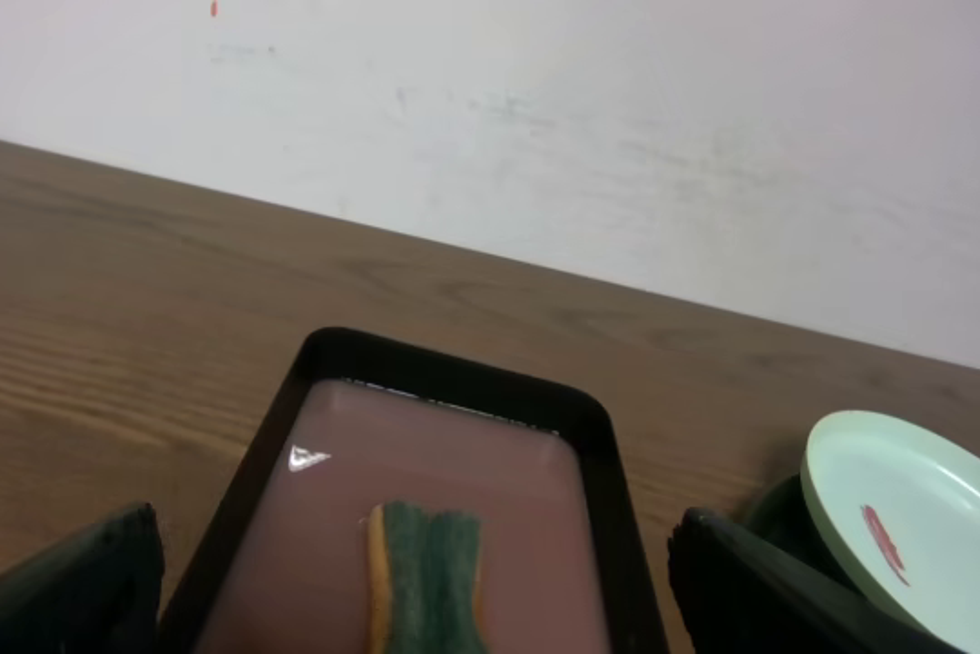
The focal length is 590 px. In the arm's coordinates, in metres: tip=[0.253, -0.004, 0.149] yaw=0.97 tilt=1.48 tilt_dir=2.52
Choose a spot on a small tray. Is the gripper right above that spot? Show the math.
Small tray: pixel (400, 424)
Going straight down, the gripper lands: below the image
Offset right in the image ≈ 0.028 m
Offset up in the image ≈ 0.214 m
Image right, in the arm's axes = (cos(yaw), sin(yaw)) = (cos(0.97), sin(0.97)) = (0.565, 0.825)
Image up, in the arm's axes = (-sin(yaw), cos(yaw)) = (-0.825, 0.565)
Move = offset right * image right + offset up * image up = 0.028 * (0.565, 0.825) + 0.214 * (-0.825, 0.565) = (-0.161, 0.144) m
Target = tip + move = (0.253, -0.004) + (-0.161, 0.144) = (0.092, 0.140) m
Length of the move = sqrt((-0.161)^2 + 0.144^2) = 0.216 m
Lined up (within 0.02 m)? 0.216 >= 0.02, so no
